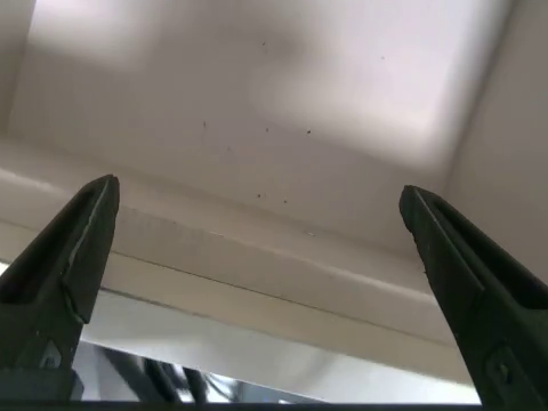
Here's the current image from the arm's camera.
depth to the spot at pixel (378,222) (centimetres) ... 30.1
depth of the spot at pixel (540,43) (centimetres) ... 24.8
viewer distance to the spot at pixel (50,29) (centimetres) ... 23.8
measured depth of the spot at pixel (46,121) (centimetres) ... 24.6
